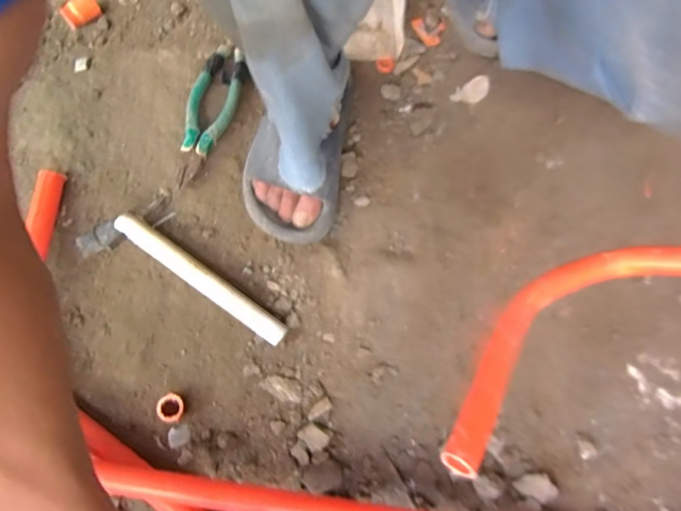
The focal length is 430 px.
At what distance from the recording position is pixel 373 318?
0.518 metres

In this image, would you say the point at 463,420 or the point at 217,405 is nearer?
the point at 463,420

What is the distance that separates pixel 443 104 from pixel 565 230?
250 mm

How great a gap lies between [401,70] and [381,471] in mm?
560

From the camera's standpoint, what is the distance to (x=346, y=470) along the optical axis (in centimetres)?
47.4

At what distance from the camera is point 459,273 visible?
0.537m

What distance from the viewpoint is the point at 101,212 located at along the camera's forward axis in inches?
21.31

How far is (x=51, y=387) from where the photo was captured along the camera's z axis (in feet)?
0.781

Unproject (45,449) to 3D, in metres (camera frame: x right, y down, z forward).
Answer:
(-0.156, 0.103, 0.232)

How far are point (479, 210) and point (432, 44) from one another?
0.956 feet

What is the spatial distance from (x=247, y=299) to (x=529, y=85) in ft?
1.673

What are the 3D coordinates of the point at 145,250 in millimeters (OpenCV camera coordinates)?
(-230, -6, 517)

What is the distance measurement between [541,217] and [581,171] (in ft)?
0.320

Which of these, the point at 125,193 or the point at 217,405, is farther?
the point at 125,193

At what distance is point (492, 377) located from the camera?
1.089 feet

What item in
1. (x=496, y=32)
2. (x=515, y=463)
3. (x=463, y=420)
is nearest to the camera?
(x=463, y=420)

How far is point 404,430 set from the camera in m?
0.483

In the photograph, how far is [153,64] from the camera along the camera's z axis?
0.604 m

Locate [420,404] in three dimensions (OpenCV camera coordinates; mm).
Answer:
(93, 171, 488)

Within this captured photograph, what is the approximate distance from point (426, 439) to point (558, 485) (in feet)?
0.501

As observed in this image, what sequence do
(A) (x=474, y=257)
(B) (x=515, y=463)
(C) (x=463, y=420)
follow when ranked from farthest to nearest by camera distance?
(A) (x=474, y=257) → (B) (x=515, y=463) → (C) (x=463, y=420)

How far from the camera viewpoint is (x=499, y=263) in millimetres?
544

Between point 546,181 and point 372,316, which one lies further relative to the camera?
point 546,181
